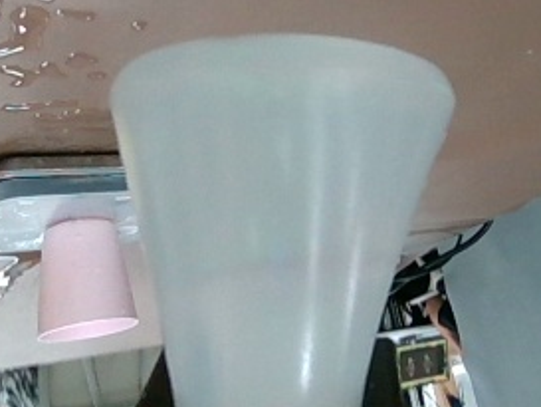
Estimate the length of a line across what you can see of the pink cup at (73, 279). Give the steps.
True size ≈ 6.7 cm
Edges: (40, 279), (127, 279)
Apparent size = 127 - 40 = 87 px
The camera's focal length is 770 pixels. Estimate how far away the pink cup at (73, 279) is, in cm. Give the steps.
Depth = focal length * true size / apparent size = 770 * 6.7 / 87 = 59.3 cm
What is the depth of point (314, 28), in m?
0.484
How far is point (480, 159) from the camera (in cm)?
85.8
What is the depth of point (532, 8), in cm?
52.0
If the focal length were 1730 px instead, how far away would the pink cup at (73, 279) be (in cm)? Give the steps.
Depth = focal length * true size / apparent size = 1730 * 6.7 / 87 = 133.2 cm
